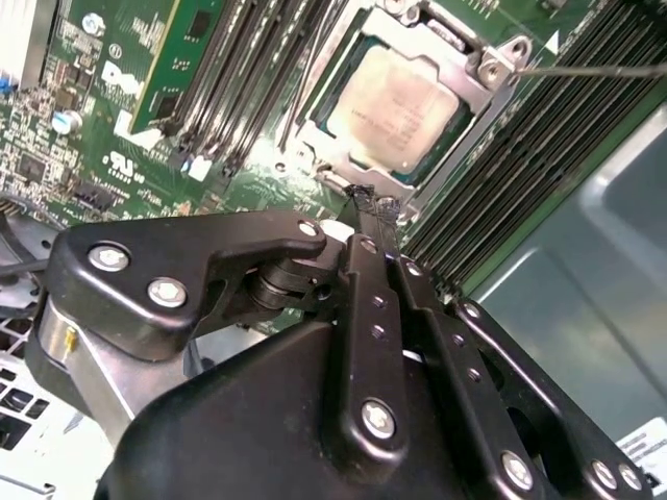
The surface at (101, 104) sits 18.1 centimeters from the camera.
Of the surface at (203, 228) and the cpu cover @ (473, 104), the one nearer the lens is the surface at (203, 228).
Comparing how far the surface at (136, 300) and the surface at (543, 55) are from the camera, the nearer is the surface at (136, 300).
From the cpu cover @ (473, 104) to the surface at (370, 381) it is 13.6 centimeters.
